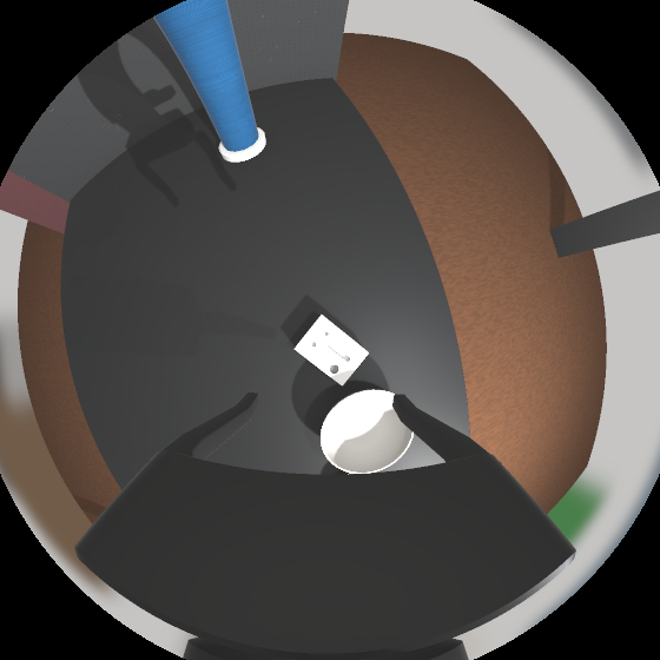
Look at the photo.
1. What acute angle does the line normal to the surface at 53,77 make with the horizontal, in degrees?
0°.
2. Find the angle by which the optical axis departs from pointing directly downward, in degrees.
5°.
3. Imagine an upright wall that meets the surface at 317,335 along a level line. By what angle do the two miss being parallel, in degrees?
89°.
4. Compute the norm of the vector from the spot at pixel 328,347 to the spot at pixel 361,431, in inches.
6 inches.
